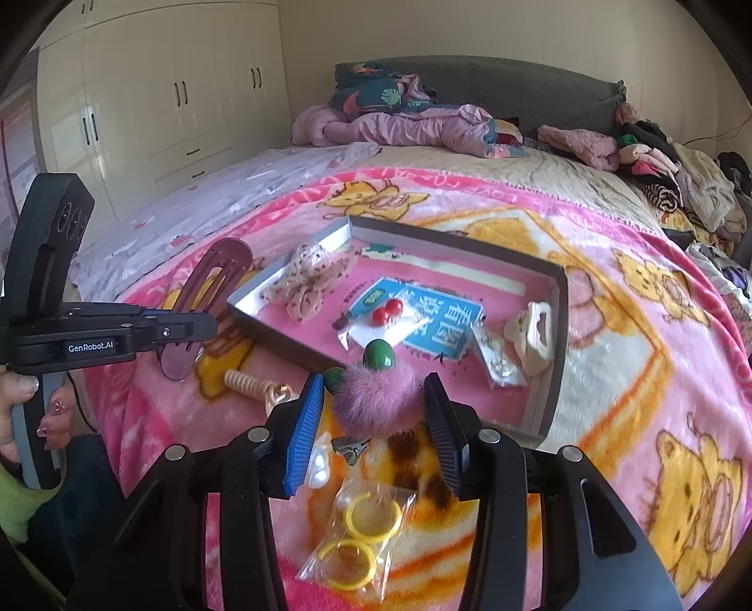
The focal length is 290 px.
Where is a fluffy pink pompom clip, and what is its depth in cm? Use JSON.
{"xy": [382, 402], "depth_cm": 10.2}
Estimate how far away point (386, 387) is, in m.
0.105
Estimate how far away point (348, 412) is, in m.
0.103
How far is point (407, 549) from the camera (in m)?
0.134
